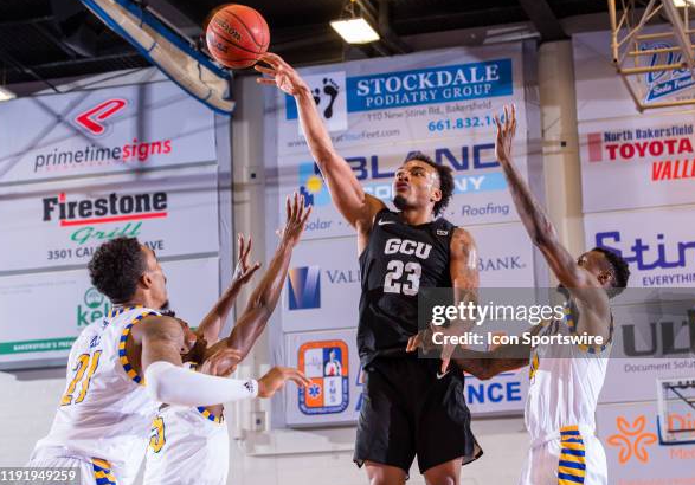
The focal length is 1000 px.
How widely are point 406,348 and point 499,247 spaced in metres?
5.10

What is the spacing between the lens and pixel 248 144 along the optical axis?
11.3 metres

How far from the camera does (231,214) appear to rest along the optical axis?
436 inches

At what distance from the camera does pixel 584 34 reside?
10440mm

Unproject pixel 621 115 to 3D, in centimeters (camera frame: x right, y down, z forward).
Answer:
(279, -130, 1018)

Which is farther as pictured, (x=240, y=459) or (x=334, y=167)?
(x=240, y=459)

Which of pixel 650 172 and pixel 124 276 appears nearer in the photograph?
pixel 124 276

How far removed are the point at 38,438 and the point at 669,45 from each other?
7932 millimetres

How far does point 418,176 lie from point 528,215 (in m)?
0.82

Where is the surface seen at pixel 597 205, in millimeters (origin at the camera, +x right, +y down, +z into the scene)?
(2511, -375, 10048)

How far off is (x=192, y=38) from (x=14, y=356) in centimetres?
415

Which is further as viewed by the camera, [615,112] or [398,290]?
[615,112]

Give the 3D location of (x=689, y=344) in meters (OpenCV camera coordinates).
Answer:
(3.28, 0.98, 9.57)

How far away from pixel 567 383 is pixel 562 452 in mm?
398

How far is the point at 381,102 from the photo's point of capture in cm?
1075

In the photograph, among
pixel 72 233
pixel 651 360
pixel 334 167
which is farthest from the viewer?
pixel 72 233

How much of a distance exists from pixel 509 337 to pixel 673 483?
4.22 m

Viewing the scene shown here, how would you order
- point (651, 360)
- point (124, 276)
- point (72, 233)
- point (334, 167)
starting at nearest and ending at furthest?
point (124, 276) → point (334, 167) → point (651, 360) → point (72, 233)

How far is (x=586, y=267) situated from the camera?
5.60 m

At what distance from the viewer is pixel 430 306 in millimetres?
5284

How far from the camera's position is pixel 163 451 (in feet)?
18.7

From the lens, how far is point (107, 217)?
11.4 m

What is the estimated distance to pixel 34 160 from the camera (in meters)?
11.8
